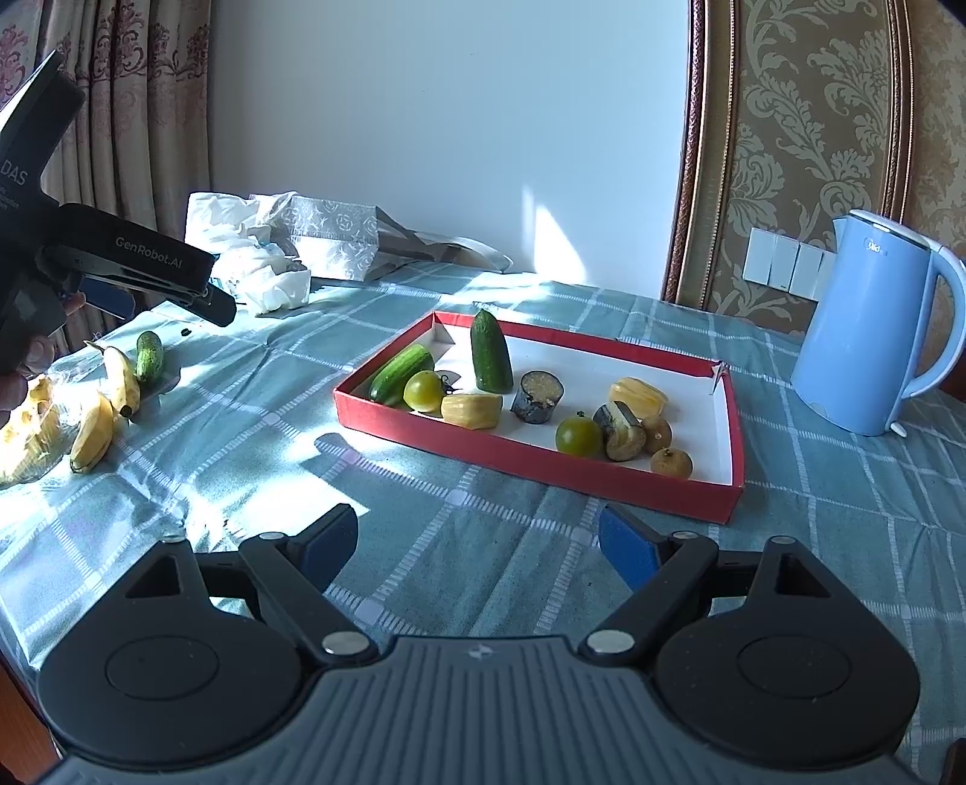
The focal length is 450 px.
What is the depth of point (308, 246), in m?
0.663
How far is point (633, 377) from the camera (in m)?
0.433
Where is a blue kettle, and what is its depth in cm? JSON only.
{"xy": [857, 363], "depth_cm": 35.7}
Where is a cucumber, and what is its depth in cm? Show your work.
Location: (491, 355)
Edges: (471, 355), (507, 349)
Apparent size = √((507 − 471)² + (355 − 349)²) = 36 px
Actual size ≈ 3.2 cm
Depth = focal length × actual size ÷ apparent size = 450 × 3.2 ÷ 36 = 40.0 cm
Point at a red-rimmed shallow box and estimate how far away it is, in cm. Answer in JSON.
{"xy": [702, 410], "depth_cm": 39.2}
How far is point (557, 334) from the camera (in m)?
0.456
